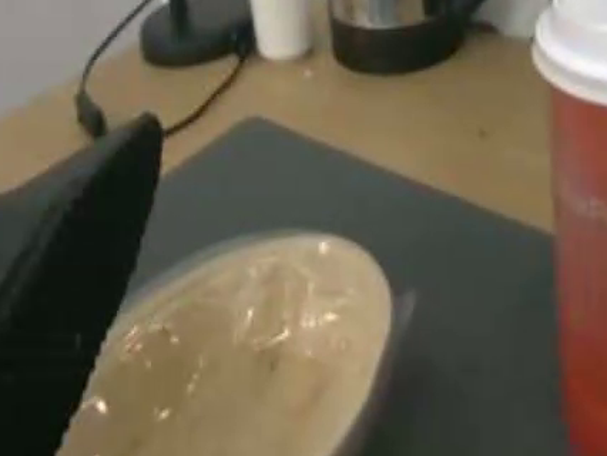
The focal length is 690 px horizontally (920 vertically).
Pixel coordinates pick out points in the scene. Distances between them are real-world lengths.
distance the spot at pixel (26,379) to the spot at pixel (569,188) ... 0.251 metres
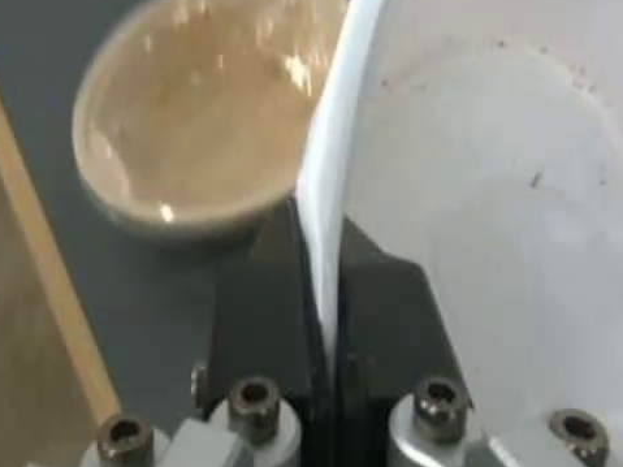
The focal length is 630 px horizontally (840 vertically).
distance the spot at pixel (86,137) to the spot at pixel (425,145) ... 0.265 metres
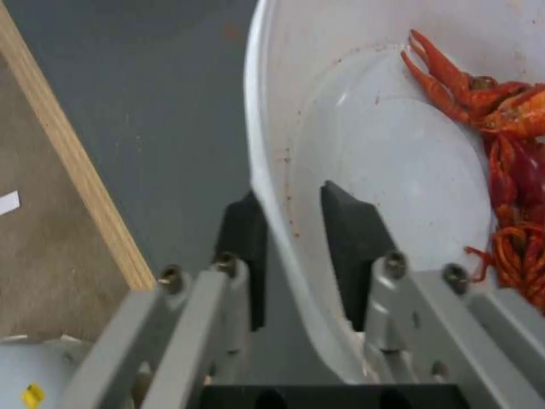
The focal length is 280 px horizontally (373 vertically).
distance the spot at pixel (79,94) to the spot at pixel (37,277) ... 0.958 metres
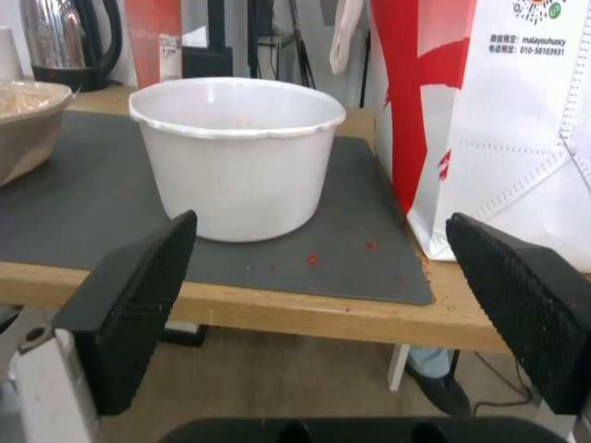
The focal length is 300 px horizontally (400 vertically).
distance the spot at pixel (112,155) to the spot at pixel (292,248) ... 0.321 metres
